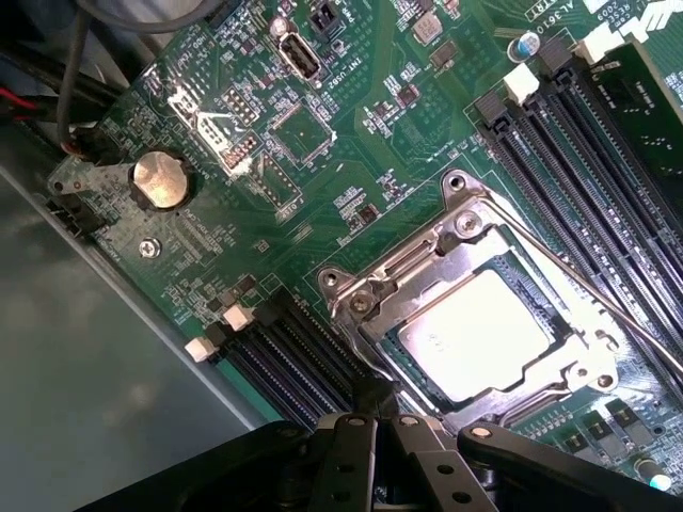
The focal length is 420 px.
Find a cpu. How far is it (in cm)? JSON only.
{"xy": [474, 337], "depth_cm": 15.0}
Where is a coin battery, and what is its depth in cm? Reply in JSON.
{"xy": [159, 178], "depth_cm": 14.8}
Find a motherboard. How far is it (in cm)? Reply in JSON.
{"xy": [353, 150], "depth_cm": 14.3}
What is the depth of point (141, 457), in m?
0.181
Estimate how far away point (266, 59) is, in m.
0.137
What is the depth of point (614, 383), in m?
0.156
